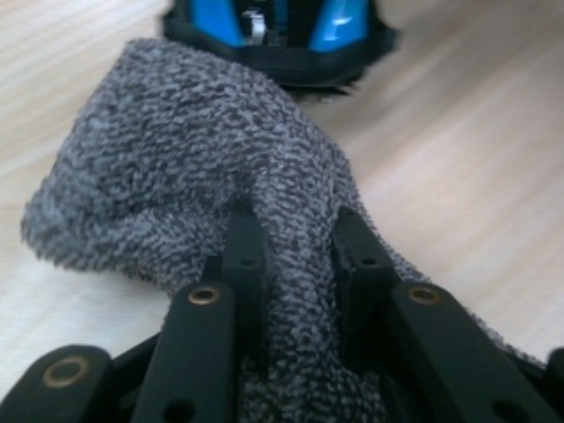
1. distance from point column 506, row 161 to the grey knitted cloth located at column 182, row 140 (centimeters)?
12 cm
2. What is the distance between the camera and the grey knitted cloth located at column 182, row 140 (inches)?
3 in
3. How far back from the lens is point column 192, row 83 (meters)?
0.08 m
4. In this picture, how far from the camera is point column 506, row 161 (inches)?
6 in
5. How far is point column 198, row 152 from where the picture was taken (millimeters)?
82 mm
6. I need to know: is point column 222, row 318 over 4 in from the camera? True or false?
False
